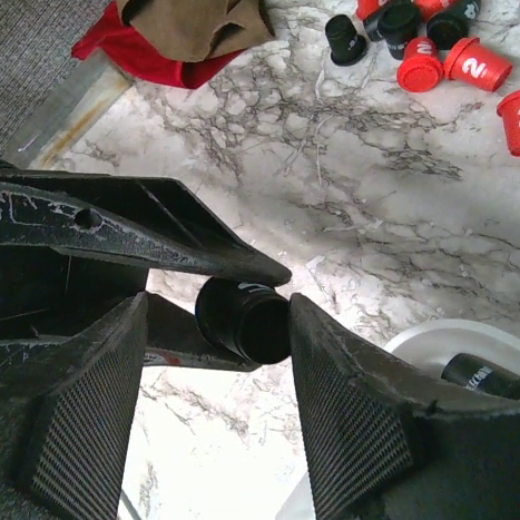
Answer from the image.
How far do I need to slide sideways to line up with the black pod at pixel (349, 46) in cm?

Right by 12.6 cm

If the end effector travels 17 cm straight along where it's pointed, does it stop short of the black pod at pixel (349, 46)?

Yes

